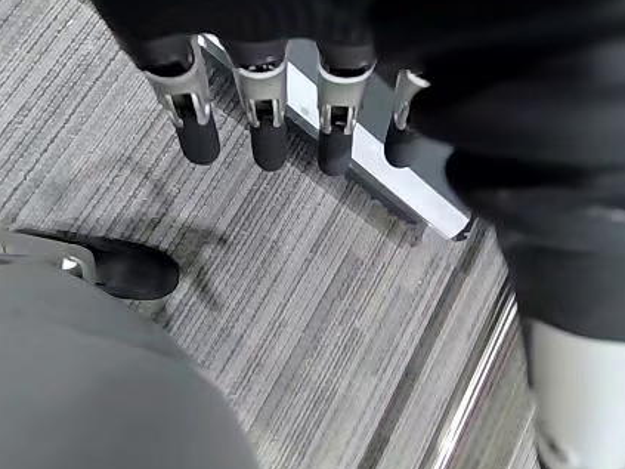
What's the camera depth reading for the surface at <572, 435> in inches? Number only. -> 2.5
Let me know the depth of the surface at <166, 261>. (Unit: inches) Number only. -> 21.8
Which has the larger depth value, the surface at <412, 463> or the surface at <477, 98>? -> surface at <412, 463>
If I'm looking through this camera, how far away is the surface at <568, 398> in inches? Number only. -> 2.4
